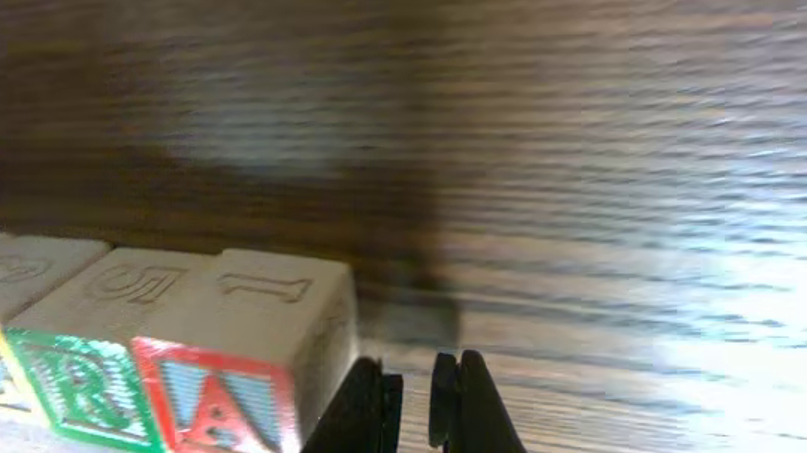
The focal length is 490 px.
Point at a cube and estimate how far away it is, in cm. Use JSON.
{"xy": [69, 335], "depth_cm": 8.9}
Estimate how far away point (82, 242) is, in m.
0.118
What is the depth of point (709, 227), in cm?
7.8
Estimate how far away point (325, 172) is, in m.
0.093
